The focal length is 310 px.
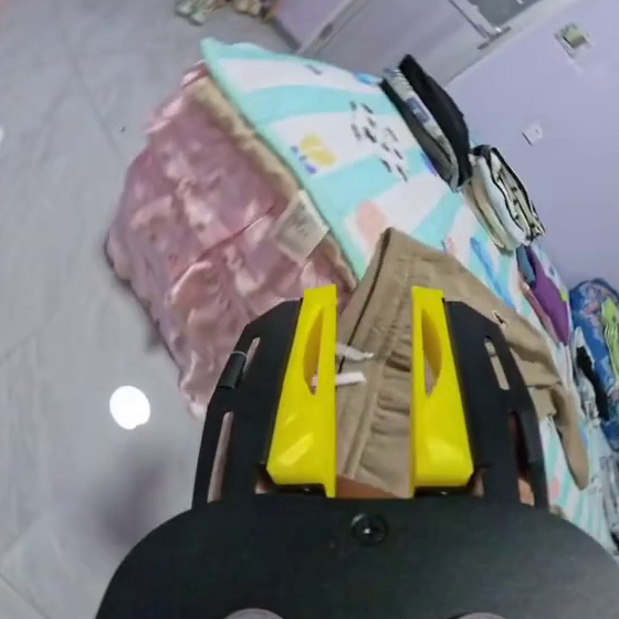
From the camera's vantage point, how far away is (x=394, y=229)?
428mm

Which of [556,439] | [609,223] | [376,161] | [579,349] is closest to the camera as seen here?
[376,161]

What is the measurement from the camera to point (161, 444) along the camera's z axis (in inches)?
27.73

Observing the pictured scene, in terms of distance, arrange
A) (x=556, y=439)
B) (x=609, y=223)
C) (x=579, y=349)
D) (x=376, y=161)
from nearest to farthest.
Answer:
(x=376, y=161) < (x=556, y=439) < (x=579, y=349) < (x=609, y=223)

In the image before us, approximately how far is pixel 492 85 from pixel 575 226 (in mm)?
1101

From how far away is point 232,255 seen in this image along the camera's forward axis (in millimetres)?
482

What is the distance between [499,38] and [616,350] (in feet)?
6.795

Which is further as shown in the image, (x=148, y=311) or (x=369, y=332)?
(x=148, y=311)

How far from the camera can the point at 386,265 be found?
0.421 metres

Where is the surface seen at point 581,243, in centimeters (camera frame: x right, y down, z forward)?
(183.4, -43.5, 153.5)

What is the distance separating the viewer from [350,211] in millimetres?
422

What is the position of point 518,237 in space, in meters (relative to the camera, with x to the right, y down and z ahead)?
(0.695, -0.241, 0.861)

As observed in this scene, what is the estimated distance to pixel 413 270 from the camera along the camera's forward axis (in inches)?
17.22

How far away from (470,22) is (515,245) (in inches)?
65.34

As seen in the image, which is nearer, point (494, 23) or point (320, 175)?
point (320, 175)

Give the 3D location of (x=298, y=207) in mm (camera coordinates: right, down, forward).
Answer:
(-17, -132, 393)

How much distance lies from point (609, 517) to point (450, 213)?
1.456m

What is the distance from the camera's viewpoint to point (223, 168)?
42.8cm

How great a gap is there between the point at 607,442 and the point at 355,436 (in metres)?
1.826

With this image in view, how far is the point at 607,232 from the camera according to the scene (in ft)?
4.572

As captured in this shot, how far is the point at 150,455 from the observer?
26.67 inches

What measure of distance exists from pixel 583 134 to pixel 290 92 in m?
1.998
